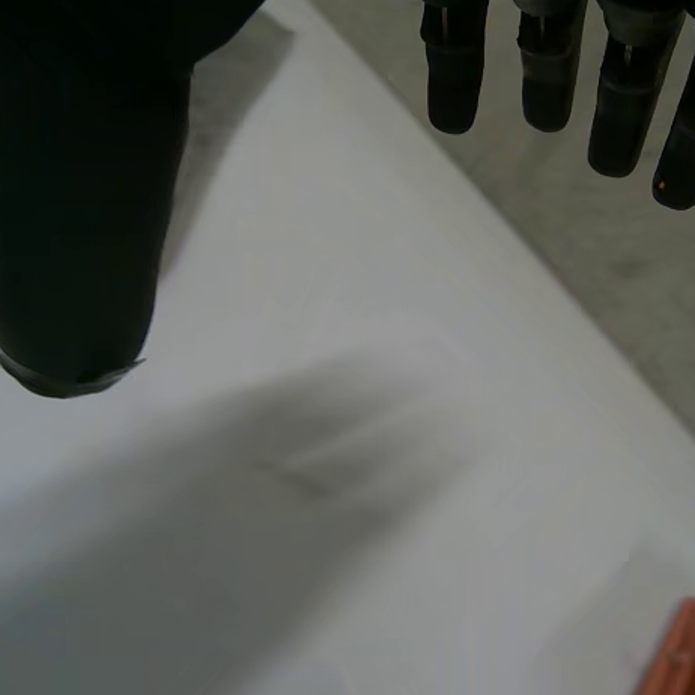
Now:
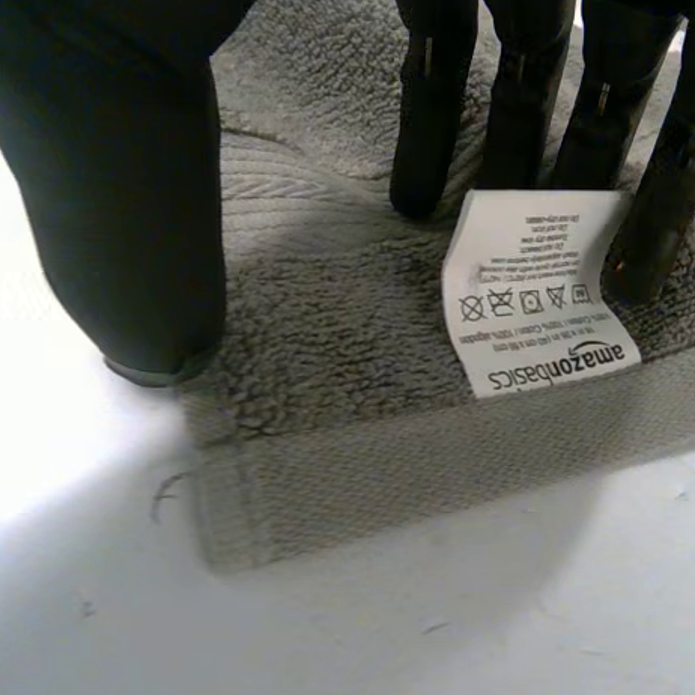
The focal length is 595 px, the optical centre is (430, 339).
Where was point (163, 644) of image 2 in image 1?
out of view
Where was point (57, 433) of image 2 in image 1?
out of view
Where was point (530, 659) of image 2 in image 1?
out of view
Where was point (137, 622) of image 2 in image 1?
out of view
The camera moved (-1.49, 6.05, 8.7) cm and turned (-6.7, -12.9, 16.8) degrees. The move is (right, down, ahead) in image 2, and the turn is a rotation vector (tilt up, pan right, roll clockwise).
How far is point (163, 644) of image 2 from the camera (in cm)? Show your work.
Same point in image 1: out of view, so can't triangulate
Estimated depth: about 7.8 cm
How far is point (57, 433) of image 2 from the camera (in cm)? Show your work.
Same point in image 1: out of view, so can't triangulate
Estimated depth: about 9.4 cm
